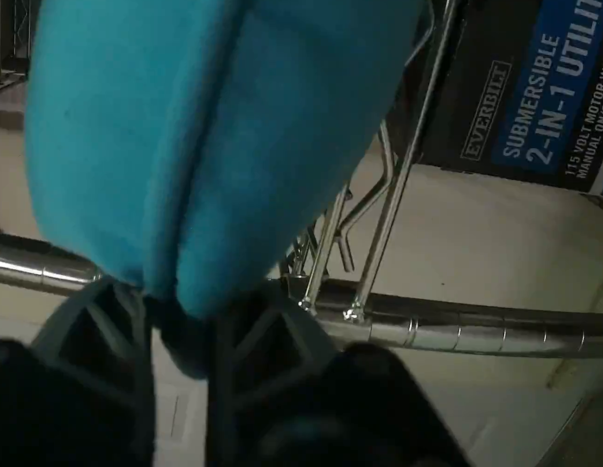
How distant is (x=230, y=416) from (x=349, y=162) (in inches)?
2.06

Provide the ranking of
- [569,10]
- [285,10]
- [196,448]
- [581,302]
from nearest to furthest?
[285,10] → [569,10] → [581,302] → [196,448]

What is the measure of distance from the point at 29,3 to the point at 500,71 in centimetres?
59.4

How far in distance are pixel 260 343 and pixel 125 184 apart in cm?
3.8

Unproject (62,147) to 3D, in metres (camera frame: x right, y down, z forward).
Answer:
(-0.044, -0.015, 0.077)

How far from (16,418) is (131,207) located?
0.04m

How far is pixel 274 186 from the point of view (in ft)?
0.27

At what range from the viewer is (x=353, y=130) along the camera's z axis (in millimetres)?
88

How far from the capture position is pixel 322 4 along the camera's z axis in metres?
0.07

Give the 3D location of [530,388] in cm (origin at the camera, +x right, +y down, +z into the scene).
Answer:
(49.7, 33.8, 105.4)

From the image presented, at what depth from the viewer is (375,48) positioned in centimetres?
8.1

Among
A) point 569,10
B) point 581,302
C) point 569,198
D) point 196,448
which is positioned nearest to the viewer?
point 569,10

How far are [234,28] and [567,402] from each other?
128.7cm

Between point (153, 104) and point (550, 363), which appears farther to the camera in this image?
point (550, 363)

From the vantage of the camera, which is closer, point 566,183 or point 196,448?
point 566,183

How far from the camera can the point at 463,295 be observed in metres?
0.89

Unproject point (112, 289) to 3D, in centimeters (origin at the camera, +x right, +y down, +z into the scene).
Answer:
(-3.7, 1.3, 9.0)

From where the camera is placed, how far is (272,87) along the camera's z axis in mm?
73

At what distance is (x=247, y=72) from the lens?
2.76 inches

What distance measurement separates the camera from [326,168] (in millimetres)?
88

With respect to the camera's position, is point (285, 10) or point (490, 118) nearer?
point (285, 10)

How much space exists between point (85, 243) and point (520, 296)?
0.94 m

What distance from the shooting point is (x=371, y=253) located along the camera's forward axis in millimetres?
213
